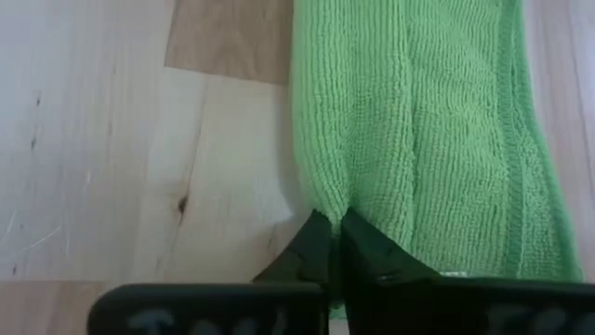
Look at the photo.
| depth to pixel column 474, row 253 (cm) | 10.7 |
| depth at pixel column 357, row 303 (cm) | 7.5 |
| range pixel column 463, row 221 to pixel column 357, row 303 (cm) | 5.7 |
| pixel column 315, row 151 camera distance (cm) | 9.6 |
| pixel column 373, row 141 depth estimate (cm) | 10.2 |
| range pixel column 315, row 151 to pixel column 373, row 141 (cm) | 2.1 |
